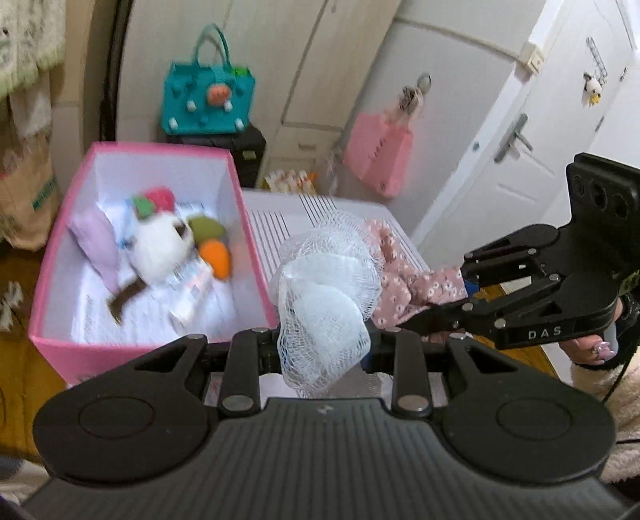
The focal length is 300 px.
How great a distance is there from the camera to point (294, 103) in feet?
3.859

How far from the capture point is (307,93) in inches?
45.99

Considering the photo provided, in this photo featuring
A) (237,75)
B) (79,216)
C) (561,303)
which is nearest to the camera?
(561,303)

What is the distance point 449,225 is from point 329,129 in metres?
0.724

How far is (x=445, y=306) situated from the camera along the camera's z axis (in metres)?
0.179

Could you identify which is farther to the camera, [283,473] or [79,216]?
[79,216]

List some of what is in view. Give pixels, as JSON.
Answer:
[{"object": "open pink cardboard box", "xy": [60, 352]}, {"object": "white mesh bath pouf", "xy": [326, 296]}]

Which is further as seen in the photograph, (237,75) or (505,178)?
(505,178)

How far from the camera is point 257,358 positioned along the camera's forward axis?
0.083m

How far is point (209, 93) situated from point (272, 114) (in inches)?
16.96

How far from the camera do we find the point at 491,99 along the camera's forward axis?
766 mm

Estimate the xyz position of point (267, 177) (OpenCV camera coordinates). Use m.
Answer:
(-0.275, -0.342, 1.413)

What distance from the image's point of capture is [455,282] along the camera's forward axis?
188 millimetres

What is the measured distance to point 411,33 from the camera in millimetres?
1007

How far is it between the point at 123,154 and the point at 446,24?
1.176 m

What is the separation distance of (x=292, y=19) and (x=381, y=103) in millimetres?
536

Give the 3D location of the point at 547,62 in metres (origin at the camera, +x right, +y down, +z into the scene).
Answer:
(0.794, -0.657, 0.672)

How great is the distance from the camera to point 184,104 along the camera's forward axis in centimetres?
77.8
